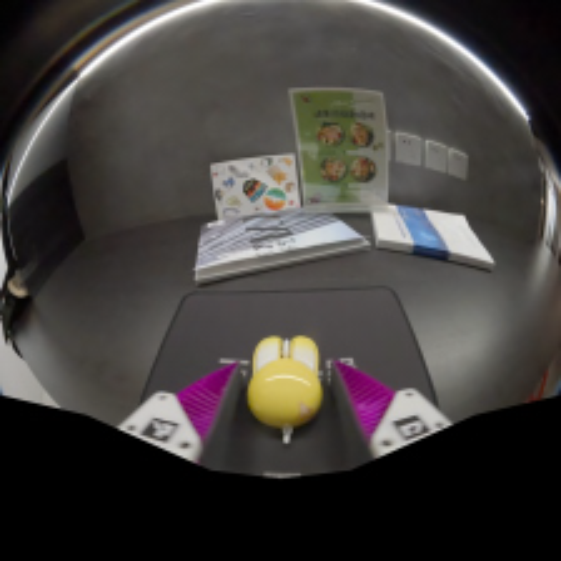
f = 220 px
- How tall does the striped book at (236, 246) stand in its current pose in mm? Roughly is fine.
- ~22 millimeters
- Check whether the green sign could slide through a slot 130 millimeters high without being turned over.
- No
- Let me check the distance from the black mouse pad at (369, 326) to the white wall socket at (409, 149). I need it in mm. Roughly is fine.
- ~521 millimeters
